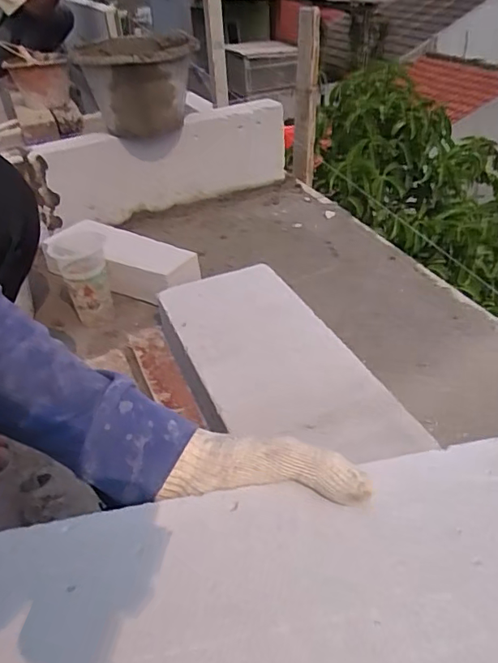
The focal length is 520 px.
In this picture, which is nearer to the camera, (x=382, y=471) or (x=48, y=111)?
(x=382, y=471)

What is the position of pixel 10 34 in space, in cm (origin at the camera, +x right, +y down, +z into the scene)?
(-97.8, -122.1, 215.3)

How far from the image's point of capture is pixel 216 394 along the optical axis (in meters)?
0.67

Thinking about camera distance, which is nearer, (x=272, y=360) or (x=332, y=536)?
(x=332, y=536)

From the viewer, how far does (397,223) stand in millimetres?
2646

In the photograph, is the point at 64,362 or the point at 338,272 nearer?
the point at 64,362

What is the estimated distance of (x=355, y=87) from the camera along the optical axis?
7.947ft

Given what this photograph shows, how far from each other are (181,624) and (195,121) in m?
1.06

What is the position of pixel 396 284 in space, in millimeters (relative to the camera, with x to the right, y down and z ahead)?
(275, -87, 980)

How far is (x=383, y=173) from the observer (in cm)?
249.7

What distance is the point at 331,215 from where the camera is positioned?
1.20 meters

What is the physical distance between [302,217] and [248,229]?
5.50 inches

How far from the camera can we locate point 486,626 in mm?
284

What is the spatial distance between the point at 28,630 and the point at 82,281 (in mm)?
628

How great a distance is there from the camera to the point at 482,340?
84.4 centimetres

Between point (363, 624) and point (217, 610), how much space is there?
0.265 ft

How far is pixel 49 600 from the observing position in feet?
1.00

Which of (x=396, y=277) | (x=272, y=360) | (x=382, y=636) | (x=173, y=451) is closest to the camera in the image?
(x=382, y=636)

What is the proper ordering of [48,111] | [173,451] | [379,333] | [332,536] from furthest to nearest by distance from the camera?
1. [48,111]
2. [379,333]
3. [173,451]
4. [332,536]

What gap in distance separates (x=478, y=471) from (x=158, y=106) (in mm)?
929

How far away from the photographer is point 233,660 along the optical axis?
0.27m

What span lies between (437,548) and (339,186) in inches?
86.50

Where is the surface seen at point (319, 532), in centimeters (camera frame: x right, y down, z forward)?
(4.5, 12.7, 33.1)
